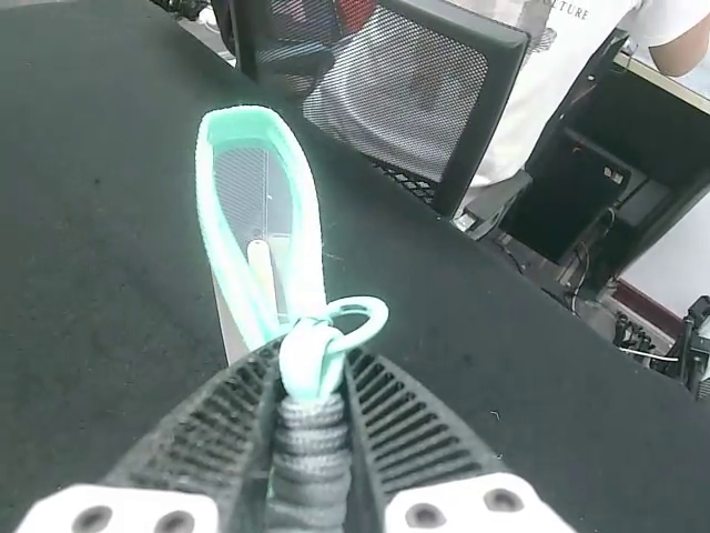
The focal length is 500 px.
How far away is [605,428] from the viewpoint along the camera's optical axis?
1.339 feet

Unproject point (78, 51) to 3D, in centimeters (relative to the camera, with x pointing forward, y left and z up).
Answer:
(55.0, 29.4, 22.7)

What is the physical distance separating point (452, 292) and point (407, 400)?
374 millimetres

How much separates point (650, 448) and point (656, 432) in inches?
0.73

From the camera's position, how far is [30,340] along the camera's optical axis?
12.83 inches

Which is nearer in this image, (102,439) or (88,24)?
(102,439)

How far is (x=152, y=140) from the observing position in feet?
1.597

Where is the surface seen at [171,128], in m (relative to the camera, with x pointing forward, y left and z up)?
(0.507, 0.177, 0.133)

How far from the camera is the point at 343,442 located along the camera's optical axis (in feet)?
0.351

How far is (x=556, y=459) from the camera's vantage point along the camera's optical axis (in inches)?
14.81

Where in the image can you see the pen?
[261, 258]

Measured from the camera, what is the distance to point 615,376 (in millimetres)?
449

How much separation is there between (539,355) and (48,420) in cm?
37.2

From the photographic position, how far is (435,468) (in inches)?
3.27

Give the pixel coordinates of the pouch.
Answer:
(253,183)

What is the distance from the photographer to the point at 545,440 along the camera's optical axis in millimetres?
385

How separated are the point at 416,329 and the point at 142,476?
0.355 meters

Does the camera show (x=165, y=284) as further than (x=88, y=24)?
No

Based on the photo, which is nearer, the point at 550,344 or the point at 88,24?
the point at 550,344
